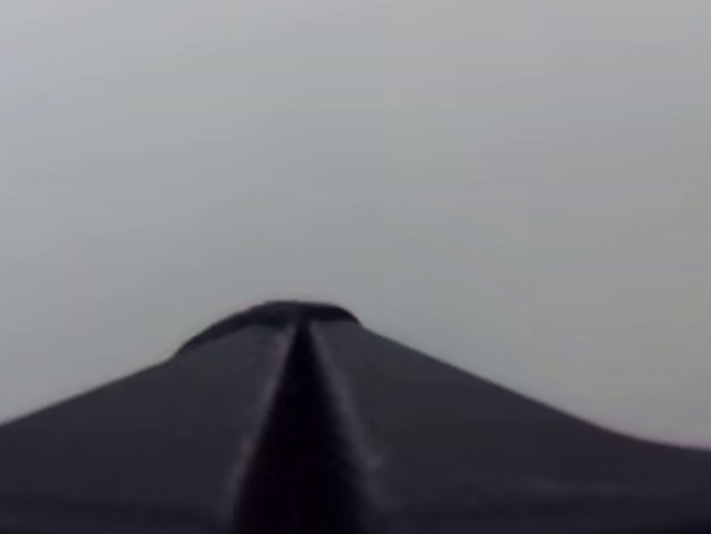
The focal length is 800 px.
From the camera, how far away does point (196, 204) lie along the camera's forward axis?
0.522m

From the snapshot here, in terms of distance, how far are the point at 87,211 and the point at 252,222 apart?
112 millimetres

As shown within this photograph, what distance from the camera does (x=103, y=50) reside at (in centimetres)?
48.0

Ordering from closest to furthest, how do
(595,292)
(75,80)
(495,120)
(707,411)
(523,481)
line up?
(523,481) < (75,80) < (495,120) < (595,292) < (707,411)

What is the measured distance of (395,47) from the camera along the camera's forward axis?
50.1 centimetres

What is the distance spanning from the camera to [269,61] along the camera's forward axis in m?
0.495

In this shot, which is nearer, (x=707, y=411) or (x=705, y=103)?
(x=705, y=103)

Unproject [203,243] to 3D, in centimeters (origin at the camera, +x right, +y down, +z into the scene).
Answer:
(-10.1, -1.5, 53.2)

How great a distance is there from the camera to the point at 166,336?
0.552 m

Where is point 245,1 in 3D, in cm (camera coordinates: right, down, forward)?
(-6.9, -16.6, 48.0)

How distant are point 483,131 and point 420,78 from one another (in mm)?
57

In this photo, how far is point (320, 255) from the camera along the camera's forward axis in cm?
54.4

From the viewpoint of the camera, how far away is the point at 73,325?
21.36 inches

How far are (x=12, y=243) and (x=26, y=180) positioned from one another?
1.86 inches

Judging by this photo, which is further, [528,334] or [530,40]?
[528,334]

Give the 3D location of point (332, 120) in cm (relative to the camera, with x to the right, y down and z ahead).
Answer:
(-1.5, -9.5, 51.3)

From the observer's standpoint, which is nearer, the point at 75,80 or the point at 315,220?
the point at 75,80

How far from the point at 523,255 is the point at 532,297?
34mm

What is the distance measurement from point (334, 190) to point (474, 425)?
472mm

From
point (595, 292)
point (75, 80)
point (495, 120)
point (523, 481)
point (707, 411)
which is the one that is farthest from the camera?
point (707, 411)

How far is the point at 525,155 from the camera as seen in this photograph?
21.12 inches

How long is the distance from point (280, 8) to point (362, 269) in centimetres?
18.4

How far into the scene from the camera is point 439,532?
40mm
